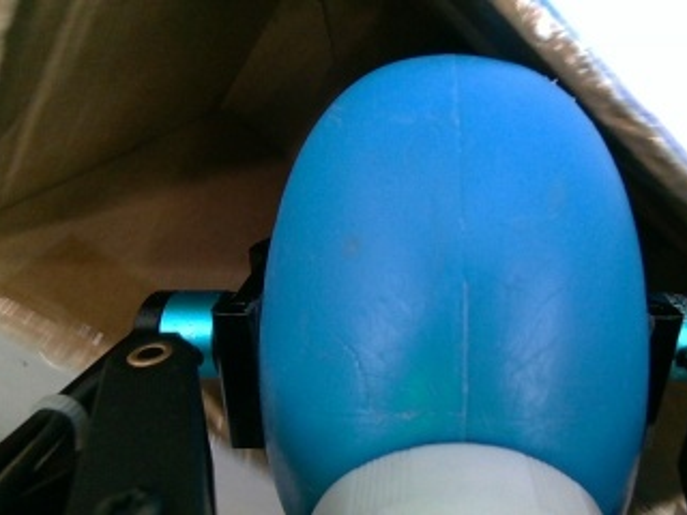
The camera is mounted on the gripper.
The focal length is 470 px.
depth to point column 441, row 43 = 21cm
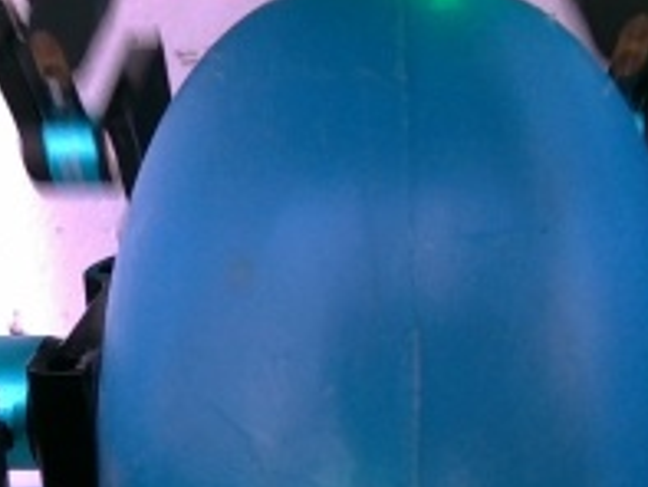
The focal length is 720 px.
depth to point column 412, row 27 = 7cm
